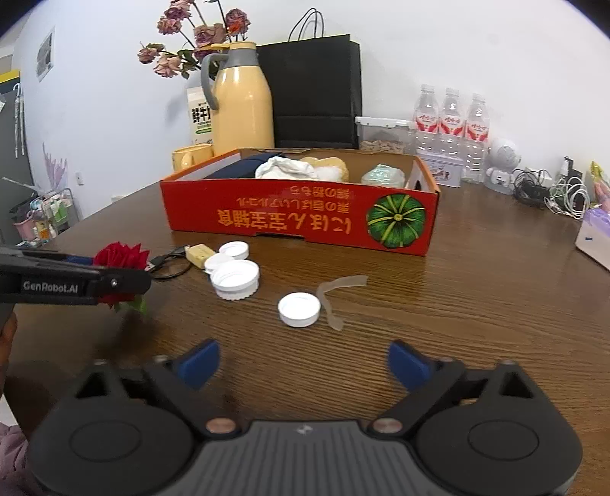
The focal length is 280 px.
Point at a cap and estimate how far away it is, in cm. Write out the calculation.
Pixel: (299, 309)
Endpoints: (278, 309), (320, 309)
Span in the image = 320 - 278 = 42 px
True span ≈ 3.0 cm
Depth = focal length * true span / span in the image = 280 * 3.0 / 42 = 20.0 cm
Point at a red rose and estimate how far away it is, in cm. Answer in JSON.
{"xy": [115, 255], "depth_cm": 18.0}
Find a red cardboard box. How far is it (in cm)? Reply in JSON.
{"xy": [346, 214], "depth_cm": 27.5}
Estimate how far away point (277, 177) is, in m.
0.326
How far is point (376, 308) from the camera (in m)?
0.216
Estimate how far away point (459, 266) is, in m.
0.264
